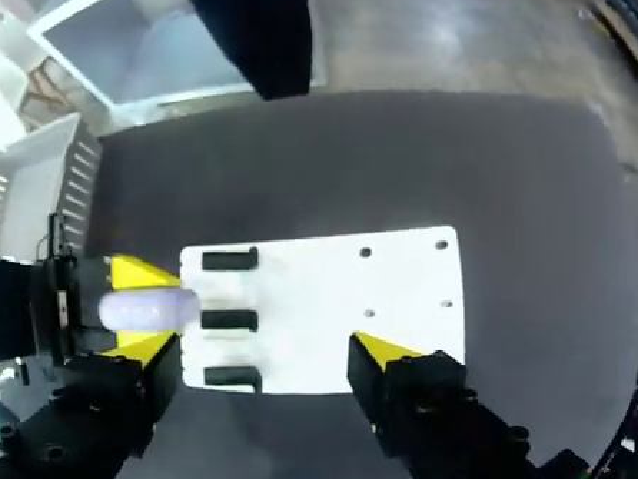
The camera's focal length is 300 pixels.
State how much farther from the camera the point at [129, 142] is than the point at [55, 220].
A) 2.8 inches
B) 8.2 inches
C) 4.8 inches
B)
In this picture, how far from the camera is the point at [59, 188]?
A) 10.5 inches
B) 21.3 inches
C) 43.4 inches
A)
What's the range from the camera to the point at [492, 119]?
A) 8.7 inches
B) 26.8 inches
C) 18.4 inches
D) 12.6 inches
D)
